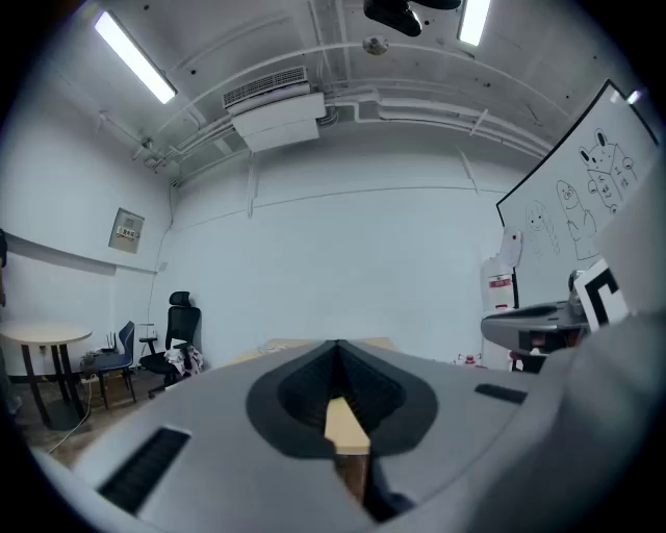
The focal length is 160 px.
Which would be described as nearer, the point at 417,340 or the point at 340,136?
the point at 417,340

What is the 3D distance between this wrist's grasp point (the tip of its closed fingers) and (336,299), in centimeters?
120.7

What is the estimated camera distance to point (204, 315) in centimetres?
143.8

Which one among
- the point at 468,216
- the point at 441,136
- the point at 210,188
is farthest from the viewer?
the point at 210,188

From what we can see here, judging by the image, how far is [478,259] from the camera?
1182 mm

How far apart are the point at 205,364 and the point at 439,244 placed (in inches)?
110.21

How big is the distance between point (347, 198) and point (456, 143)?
5.930 ft

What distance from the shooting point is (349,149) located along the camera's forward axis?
62.51 inches

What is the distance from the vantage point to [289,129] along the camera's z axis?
1.299m

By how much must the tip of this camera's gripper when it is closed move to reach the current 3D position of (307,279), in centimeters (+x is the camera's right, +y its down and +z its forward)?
(-24.3, 6.4, 125.0)

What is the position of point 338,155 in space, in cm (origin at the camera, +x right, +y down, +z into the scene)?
(5.2, -127.9, 158.6)

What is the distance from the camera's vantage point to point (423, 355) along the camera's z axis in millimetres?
1105

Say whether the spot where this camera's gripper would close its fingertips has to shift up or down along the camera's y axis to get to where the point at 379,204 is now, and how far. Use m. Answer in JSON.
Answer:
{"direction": "up", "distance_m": 0.644}

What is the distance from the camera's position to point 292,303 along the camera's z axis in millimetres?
1336

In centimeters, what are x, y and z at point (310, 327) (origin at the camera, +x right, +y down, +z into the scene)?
(-20.2, 52.5, 127.7)

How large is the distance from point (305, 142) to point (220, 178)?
133.5 centimetres

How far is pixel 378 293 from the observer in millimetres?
1260

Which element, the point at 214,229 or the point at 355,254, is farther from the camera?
the point at 214,229

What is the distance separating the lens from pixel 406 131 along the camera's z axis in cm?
156.0

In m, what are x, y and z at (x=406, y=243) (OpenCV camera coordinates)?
(0.639, -0.205, 1.305)

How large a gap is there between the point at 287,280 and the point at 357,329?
0.743 metres

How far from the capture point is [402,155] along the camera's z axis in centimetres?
148.9

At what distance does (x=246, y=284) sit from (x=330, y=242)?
0.933 metres

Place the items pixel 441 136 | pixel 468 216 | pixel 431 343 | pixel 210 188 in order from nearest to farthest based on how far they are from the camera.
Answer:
pixel 431 343, pixel 468 216, pixel 441 136, pixel 210 188

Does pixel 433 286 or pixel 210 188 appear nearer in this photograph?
pixel 433 286

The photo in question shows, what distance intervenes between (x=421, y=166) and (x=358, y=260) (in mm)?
1323

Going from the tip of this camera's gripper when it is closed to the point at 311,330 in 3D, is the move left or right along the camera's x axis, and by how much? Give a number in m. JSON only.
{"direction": "left", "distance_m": 0.201}
